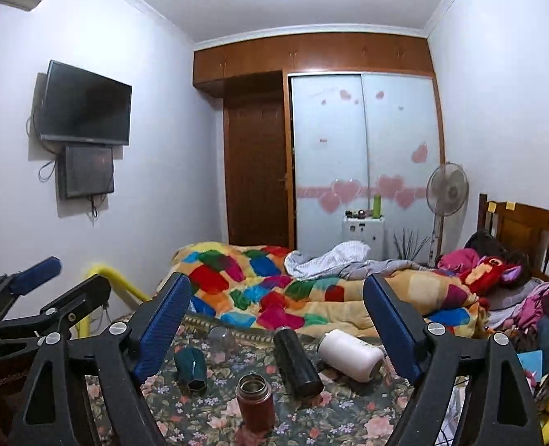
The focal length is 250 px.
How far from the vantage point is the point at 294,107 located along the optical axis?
7.392ft

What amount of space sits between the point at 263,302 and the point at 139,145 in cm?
150.6

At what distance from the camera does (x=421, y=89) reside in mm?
1916

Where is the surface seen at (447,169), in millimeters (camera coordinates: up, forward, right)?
(398, 1582, 1329)

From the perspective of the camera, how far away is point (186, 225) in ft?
8.036

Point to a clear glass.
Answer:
[222,338]

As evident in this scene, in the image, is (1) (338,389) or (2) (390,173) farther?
(2) (390,173)

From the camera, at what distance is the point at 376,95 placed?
2043 mm

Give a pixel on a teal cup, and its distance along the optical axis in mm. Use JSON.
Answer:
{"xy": [190, 365], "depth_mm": 462}

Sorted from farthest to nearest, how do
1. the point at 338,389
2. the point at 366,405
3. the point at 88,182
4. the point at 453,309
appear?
the point at 88,182, the point at 453,309, the point at 338,389, the point at 366,405

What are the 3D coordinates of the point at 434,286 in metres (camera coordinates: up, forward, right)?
(-0.234, 0.758, 0.576)

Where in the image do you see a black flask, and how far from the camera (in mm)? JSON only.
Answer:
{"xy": [296, 362], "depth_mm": 468}

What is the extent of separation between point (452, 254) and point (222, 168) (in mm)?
2717

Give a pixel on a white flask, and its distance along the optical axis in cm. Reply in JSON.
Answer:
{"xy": [350, 354], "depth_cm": 45.3}

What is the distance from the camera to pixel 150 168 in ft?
6.050

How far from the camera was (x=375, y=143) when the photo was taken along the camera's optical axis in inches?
84.46

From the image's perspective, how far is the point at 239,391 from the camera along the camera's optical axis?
1.095ft

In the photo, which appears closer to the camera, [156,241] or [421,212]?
[156,241]

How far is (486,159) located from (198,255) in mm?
1953

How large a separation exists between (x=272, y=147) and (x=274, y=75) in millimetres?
900

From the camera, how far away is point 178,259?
122.3 centimetres
